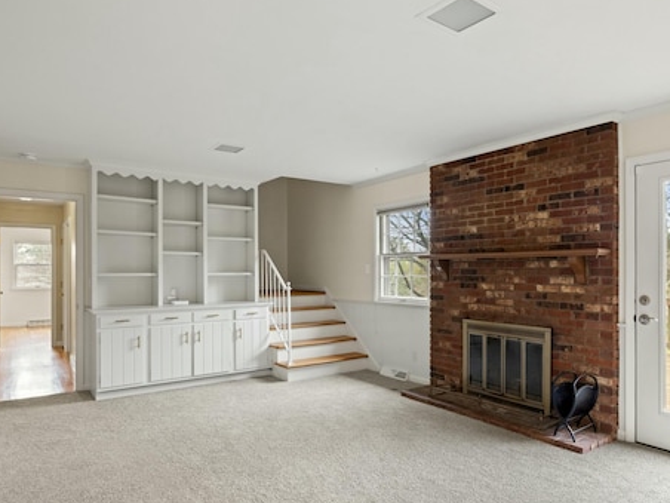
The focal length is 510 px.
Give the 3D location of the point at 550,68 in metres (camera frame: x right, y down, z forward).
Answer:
(1.23, -1.04, 2.87)

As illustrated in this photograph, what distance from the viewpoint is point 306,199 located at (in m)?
7.95

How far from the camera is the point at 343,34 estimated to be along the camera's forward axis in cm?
253

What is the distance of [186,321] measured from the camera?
18.6 ft

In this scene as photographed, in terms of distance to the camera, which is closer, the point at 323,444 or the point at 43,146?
the point at 323,444

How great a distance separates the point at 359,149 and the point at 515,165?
142cm

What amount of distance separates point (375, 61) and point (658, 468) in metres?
3.04

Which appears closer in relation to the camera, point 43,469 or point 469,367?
point 43,469

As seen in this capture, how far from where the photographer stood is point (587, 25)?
2367 mm

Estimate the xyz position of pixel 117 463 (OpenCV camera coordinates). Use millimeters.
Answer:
(-1427, 1401, 3381)

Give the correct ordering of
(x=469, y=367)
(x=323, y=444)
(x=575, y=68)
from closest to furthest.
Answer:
(x=575, y=68)
(x=323, y=444)
(x=469, y=367)

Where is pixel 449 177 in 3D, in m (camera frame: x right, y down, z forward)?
(1.14, -0.73, 5.02)

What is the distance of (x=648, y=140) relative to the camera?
351 centimetres

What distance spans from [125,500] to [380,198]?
4.32m

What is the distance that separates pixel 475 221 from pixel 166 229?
11.7 ft

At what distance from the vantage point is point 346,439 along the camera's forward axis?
147 inches

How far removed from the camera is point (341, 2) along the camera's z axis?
223 cm

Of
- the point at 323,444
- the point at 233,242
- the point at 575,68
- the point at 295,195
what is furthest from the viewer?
the point at 295,195

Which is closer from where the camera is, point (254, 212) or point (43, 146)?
point (43, 146)

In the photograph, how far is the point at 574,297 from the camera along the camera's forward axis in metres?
3.85

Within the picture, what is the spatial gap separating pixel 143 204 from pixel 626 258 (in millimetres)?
4986

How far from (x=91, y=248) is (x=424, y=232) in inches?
141

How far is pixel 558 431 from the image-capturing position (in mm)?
3652
